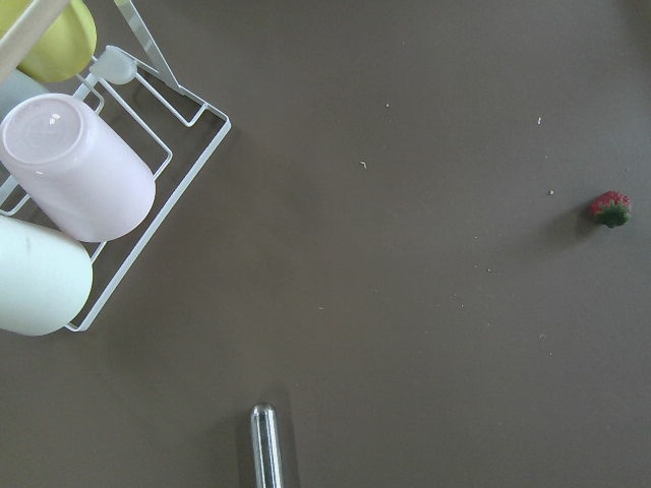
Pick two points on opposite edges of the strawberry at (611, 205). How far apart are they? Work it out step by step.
Actual size ~ 3.2 cm
Edges: (611, 191), (611, 227)
Size in pixels = 227 - 191 = 36 px
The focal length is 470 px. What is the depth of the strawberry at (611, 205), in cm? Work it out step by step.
Distance from the camera = focal length * actual size / size in pixels = 470 * 3.2 / 36 = 41.8 cm
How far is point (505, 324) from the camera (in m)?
0.42
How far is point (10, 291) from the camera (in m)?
0.27
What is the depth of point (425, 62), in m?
0.46
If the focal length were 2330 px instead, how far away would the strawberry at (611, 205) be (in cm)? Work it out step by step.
Distance from the camera = focal length * actual size / size in pixels = 2330 * 3.2 / 36 = 207.1 cm
